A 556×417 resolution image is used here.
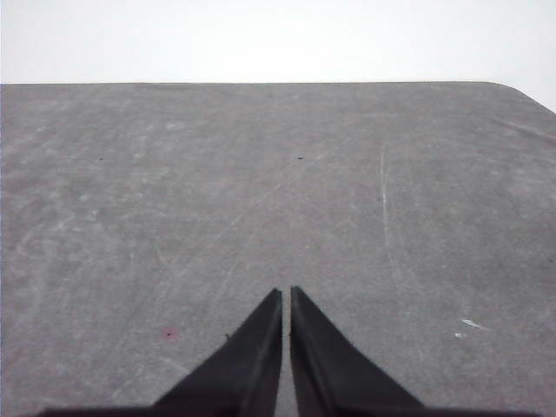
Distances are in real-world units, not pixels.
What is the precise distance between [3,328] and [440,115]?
0.555 m

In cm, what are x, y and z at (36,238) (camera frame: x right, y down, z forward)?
(-20.7, 2.6, 32.8)

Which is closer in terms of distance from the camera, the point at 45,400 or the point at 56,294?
the point at 45,400

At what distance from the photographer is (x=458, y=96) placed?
637 mm

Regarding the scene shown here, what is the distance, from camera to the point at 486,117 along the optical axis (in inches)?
21.98

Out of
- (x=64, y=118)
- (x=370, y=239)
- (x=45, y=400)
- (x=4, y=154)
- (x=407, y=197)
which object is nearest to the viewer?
(x=45, y=400)

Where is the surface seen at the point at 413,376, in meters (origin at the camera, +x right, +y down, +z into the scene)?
(0.073, 0.097, 0.227)

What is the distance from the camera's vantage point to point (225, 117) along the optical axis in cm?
55.8

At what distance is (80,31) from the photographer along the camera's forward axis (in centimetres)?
63.7

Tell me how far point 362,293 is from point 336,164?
195 millimetres

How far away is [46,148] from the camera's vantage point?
47.1 cm

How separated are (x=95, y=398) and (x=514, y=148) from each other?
493mm

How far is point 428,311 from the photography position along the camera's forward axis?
0.266 m

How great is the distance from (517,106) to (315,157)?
35.9 cm

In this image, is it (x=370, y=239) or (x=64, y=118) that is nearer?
(x=370, y=239)

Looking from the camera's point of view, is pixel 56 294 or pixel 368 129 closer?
pixel 56 294

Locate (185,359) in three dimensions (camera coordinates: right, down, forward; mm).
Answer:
(-60, 90, 235)

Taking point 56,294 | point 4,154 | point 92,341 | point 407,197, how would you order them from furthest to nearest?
point 4,154
point 407,197
point 56,294
point 92,341

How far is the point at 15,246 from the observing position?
319mm

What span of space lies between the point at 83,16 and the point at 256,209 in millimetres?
497

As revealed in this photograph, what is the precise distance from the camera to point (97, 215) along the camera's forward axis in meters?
0.357

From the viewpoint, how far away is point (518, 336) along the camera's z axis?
0.250 m

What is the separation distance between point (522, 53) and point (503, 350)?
617 millimetres
